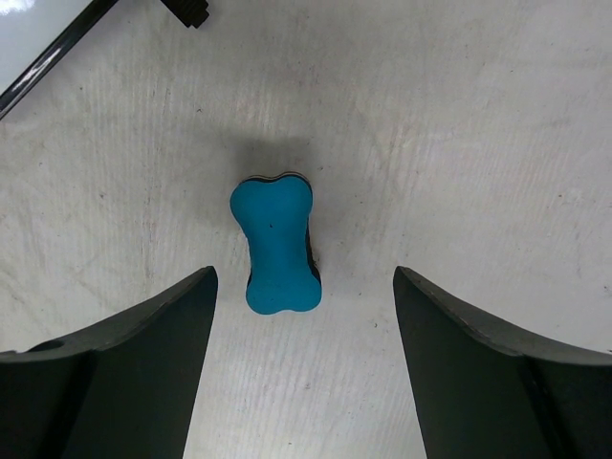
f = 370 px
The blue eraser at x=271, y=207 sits 0.04 metres from the gripper's fingertips.
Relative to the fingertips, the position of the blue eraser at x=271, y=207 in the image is higher.
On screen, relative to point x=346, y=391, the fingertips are higher.
